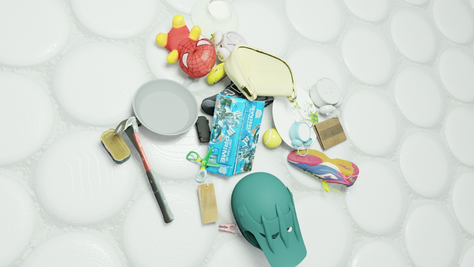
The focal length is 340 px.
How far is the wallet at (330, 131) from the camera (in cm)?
123.4
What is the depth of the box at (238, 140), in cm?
105.0
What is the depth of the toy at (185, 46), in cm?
108.1
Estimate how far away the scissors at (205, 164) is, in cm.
104.9
